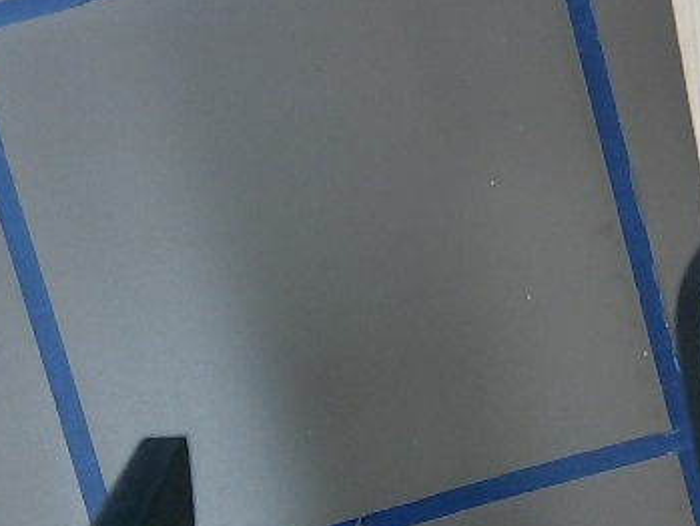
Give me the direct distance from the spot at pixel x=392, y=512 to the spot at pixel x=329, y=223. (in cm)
It comes to 12.2 cm.
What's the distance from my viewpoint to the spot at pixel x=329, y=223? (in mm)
Close to 378 mm.
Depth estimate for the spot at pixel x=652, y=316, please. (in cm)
Somewhere near 37.8 cm.
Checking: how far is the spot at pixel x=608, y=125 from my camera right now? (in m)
0.371 m, roughly.
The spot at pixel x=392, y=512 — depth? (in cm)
I'd estimate 39.0 cm.
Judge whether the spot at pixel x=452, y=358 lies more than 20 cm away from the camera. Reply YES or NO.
YES
